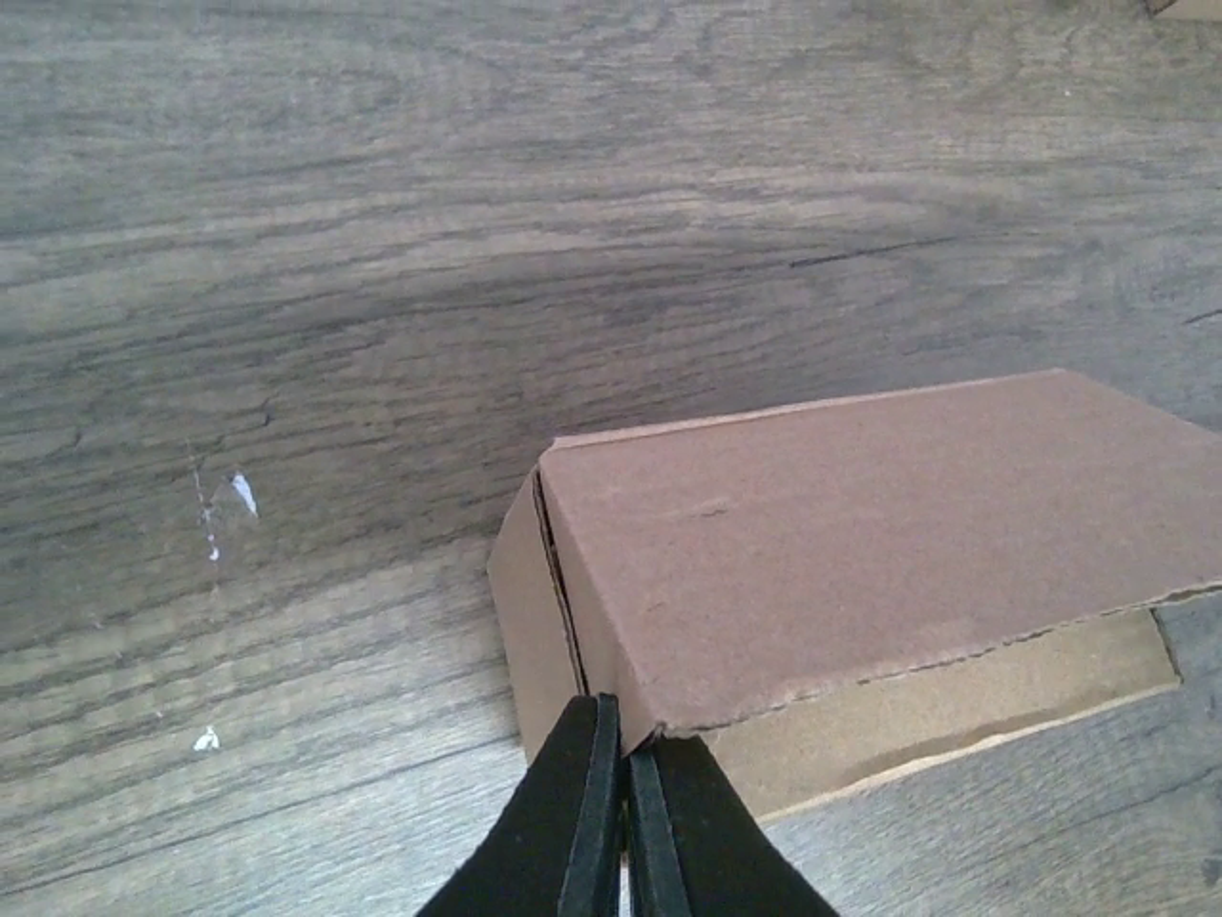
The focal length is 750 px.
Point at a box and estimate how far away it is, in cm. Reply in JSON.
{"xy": [850, 591], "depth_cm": 9.3}
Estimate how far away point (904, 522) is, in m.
0.11
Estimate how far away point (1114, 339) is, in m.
0.30
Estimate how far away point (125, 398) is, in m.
0.20
